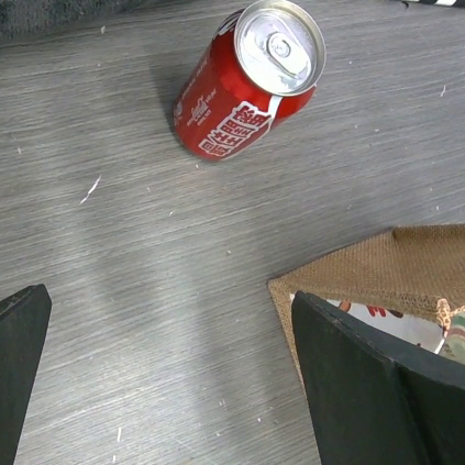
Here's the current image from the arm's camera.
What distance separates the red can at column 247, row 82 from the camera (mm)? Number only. 226
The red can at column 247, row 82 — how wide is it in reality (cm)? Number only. 6.2
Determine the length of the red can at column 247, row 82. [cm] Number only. 11.8
